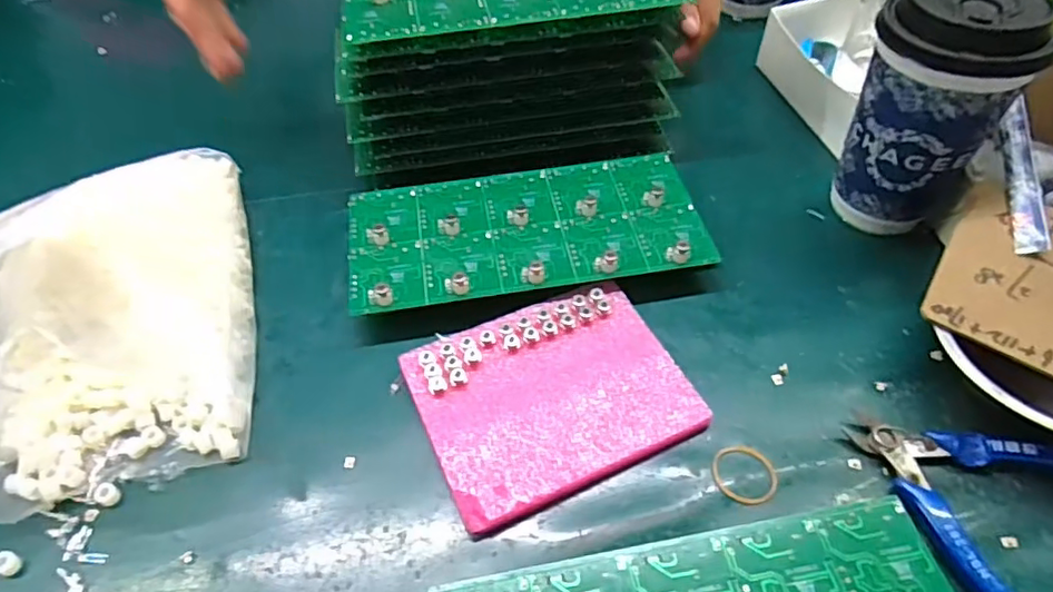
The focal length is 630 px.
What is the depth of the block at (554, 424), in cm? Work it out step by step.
Edge pixels: (432, 448), (668, 351)
Physical size ~ 14.0 cm
Apparent size = sqrt((668 - 432)**2 + (448 - 351)**2) = 255 px
Distance from the camera = focal length * physical size / apparent size = 630 * 14.0 / 255 = 34.6 cm
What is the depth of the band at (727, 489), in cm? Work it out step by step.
Edge pixels: (711, 474), (778, 475)
Physical size ~ 3.4 cm
Apparent size = sqrt((778 - 711)**2 + (475 - 474)**2) = 67 px
Distance from the camera = focal length * physical size / apparent size = 630 * 3.4 / 67 = 32.0 cm
